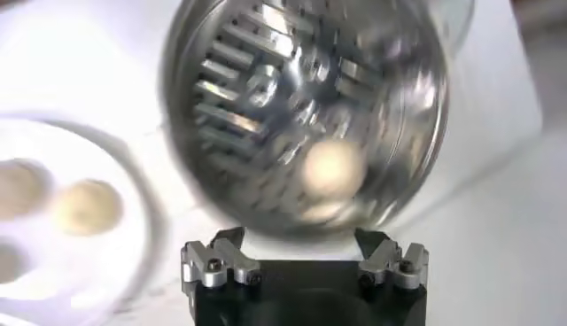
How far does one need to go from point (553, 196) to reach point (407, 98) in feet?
1.947

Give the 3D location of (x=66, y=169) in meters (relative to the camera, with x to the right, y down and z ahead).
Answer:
(-0.323, 0.008, 0.421)

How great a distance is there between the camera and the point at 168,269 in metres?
0.467

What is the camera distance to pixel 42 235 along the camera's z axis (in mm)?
423

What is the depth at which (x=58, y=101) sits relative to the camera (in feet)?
1.364

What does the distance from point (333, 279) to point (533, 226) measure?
77.0cm

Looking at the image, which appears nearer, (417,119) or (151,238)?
(417,119)

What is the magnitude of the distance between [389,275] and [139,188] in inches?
16.11

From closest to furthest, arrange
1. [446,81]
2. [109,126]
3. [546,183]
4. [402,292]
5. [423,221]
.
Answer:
[402,292], [446,81], [109,126], [423,221], [546,183]

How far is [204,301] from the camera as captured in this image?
0.431ft

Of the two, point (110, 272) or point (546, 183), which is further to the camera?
point (546, 183)

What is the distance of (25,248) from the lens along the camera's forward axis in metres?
0.420

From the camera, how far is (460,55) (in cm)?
58.2

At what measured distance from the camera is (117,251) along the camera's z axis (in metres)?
0.449

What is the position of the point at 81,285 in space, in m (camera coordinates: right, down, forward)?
(-0.316, 0.186, 0.441)

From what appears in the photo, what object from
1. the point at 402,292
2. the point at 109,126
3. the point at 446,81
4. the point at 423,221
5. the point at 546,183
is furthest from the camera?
the point at 546,183

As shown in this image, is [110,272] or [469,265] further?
[469,265]

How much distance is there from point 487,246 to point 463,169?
19.2 cm

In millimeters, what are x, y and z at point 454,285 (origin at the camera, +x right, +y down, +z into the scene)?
(367, 265, 629)

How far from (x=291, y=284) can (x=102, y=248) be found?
16.62 inches

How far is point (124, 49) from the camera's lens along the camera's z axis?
431 millimetres

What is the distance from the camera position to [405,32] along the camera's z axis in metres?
0.349

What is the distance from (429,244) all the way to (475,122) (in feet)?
0.898
